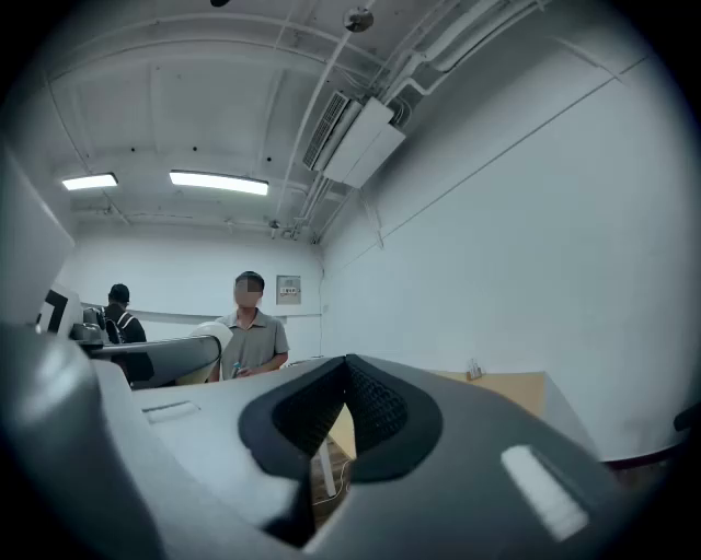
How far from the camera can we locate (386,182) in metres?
1.692

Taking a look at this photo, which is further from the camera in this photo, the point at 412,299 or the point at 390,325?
the point at 390,325

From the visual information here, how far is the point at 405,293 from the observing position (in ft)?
4.643

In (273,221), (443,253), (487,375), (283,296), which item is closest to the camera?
(487,375)

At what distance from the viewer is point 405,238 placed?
4.724 feet

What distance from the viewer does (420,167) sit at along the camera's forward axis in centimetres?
129.0

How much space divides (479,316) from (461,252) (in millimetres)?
442

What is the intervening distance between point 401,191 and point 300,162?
129.0cm

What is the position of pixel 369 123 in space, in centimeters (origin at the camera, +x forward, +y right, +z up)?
(106.3, 17.0, 126.2)

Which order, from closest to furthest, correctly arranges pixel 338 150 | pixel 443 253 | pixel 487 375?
pixel 487 375 < pixel 443 253 < pixel 338 150

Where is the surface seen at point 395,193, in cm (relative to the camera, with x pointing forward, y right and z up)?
(156.2, 48.2, 86.1)

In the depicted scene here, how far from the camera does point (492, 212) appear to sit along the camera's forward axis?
80.8 cm

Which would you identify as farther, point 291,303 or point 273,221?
point 291,303

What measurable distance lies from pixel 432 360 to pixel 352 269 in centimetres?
143.6

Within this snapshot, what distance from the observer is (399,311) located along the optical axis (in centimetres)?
147.0

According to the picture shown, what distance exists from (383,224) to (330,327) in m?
1.834

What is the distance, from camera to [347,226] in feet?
7.635

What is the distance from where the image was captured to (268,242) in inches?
107.79

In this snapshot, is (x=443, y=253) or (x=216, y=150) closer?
(x=443, y=253)

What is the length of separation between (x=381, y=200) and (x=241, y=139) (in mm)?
1750

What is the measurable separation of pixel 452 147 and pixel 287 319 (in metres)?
3.014

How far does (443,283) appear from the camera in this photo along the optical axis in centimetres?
111.7

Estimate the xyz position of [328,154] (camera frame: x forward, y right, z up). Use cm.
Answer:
(137.8, -20.0, 117.5)
